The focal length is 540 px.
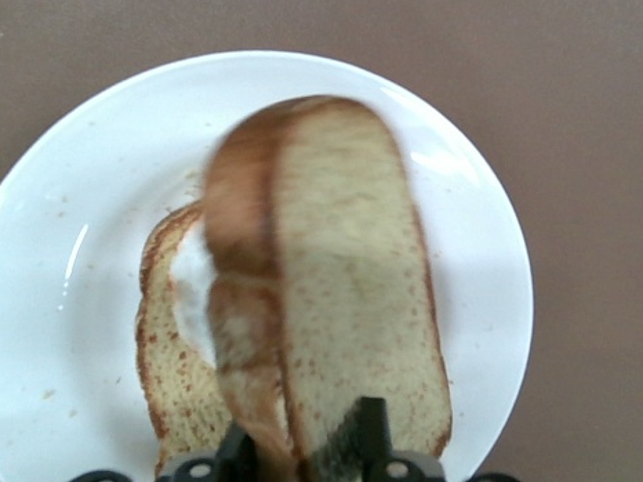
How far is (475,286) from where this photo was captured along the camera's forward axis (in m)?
0.229

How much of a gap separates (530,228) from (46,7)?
0.228 m

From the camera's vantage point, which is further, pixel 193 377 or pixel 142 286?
pixel 142 286

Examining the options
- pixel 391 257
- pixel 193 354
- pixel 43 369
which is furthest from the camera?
pixel 43 369

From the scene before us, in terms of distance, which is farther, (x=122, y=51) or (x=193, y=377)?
(x=122, y=51)

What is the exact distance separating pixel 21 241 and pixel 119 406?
0.253ft

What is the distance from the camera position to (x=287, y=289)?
5.35 inches

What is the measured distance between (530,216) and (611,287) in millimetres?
65

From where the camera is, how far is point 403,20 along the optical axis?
22.7 centimetres

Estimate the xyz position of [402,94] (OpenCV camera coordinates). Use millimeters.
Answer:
(31, -56, 201)

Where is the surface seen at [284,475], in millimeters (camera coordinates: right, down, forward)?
(-9, 58, 133)

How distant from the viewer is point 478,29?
0.233 metres

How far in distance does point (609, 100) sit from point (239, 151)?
0.656 feet

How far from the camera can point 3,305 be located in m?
0.197

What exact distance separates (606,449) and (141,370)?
0.257 m

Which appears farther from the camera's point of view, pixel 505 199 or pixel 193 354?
pixel 505 199

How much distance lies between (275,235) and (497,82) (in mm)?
156

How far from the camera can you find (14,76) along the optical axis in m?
0.208

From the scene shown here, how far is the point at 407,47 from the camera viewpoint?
0.755ft

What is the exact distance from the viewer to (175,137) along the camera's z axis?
7.81 inches

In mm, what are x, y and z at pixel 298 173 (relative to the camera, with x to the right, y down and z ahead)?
(-6, -18, 143)

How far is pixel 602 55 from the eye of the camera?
9.67 inches

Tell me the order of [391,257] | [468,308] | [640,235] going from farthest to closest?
[640,235], [468,308], [391,257]
